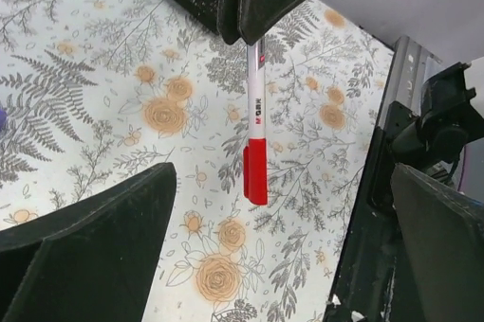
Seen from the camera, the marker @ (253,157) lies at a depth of 0.220 m.
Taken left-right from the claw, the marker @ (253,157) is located 0.019 m left.
